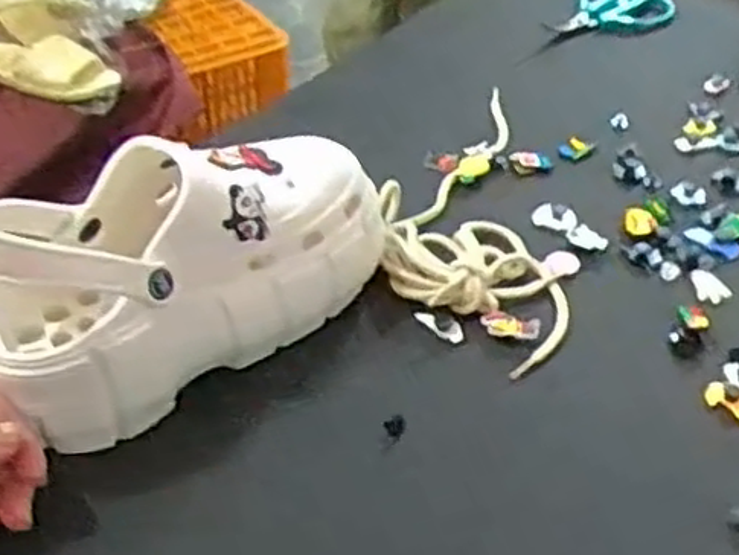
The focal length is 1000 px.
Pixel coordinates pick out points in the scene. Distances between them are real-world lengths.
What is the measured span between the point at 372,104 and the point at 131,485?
1.677 feet

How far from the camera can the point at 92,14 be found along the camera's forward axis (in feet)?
5.37

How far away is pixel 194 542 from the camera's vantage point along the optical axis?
0.51 m

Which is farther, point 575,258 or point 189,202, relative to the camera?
point 575,258

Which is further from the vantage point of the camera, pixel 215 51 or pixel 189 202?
pixel 215 51

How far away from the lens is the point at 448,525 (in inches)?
20.66

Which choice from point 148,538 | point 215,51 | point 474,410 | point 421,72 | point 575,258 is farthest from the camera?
point 215,51

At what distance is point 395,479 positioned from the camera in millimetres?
542

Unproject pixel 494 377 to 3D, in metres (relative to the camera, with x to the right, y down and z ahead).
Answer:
(0.073, 0.059, 0.588)

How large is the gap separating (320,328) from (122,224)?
13.7cm

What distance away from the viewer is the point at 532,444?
55.1cm

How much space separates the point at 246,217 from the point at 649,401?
255 millimetres

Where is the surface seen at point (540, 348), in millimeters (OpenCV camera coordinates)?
(102, 42, 599)

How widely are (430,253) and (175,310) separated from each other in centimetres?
17.7

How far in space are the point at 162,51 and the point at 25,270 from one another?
52.69 inches

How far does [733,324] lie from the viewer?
2.046 ft

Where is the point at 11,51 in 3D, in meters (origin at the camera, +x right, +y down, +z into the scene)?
(-0.594, -0.376, 1.676)

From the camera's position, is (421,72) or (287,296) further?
(421,72)

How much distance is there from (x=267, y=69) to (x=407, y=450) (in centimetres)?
142.9

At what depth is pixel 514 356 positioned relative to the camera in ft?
1.97

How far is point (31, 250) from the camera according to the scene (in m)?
0.47

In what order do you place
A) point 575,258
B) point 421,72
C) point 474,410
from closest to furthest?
point 474,410 → point 575,258 → point 421,72

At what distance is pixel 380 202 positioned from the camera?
66.2cm
